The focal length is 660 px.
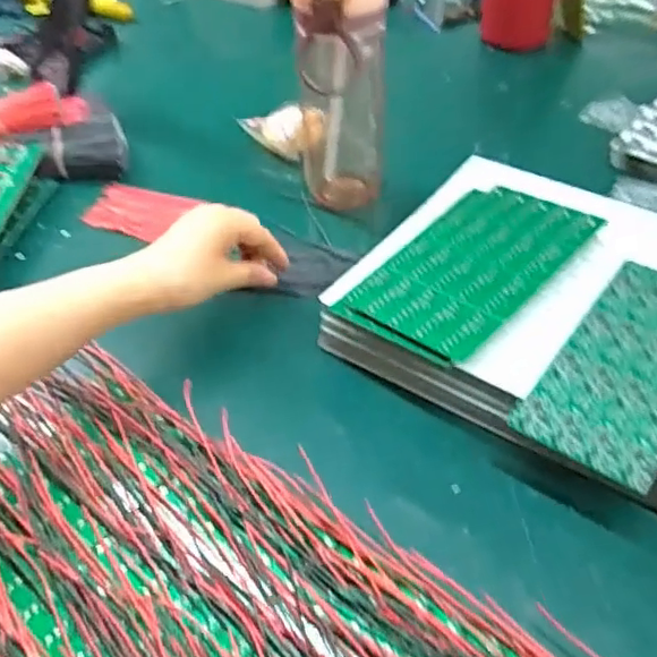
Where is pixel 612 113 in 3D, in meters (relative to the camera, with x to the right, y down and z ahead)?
(0.299, -0.227, 0.701)

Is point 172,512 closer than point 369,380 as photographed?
Yes

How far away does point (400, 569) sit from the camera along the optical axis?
0.36 metres

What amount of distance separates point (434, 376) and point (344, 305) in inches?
3.13

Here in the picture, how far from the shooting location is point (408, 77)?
2.777 ft

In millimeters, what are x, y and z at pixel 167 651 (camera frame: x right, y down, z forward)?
(-82, 165, 339)

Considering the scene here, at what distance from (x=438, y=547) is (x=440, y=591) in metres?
0.03

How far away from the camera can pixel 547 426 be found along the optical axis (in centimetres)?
38.6

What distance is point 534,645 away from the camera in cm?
32.8

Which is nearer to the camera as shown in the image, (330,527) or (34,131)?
(330,527)

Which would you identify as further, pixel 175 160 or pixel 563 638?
pixel 175 160

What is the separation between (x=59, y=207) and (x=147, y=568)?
39.6cm

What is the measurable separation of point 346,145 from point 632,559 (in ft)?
1.39

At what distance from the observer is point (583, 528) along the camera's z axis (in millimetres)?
377

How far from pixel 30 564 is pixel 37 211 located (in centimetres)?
37.8

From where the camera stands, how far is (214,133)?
728 mm

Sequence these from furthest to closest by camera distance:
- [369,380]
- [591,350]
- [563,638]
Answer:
1. [369,380]
2. [591,350]
3. [563,638]

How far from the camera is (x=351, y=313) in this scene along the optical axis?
45.6cm

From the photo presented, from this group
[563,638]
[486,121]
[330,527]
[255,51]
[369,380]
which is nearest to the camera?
[563,638]

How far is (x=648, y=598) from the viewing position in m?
0.35

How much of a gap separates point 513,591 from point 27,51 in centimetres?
92.8

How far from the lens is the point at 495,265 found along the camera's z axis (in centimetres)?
47.3

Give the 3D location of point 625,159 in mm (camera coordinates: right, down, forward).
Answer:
(277, -158, 619)
